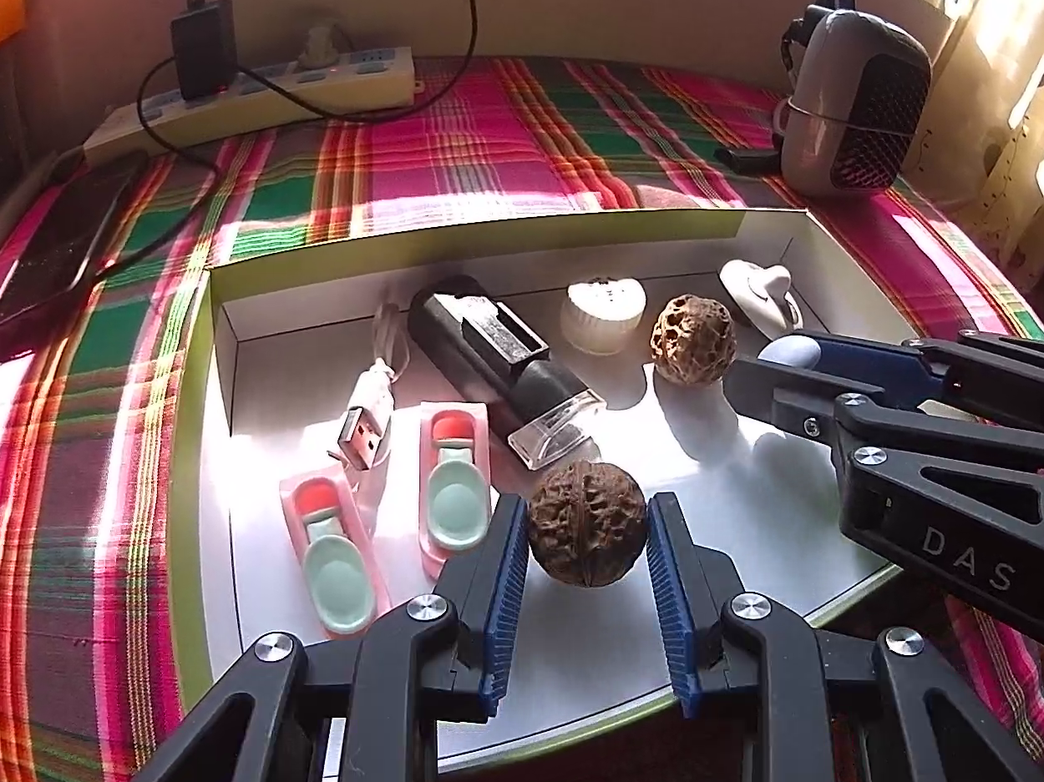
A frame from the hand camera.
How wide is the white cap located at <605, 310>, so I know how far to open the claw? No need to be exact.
26 mm

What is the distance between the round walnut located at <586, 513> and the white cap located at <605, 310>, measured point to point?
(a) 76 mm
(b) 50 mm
(a) 76 mm

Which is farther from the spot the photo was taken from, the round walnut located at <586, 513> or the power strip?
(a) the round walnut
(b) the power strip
(b) the power strip

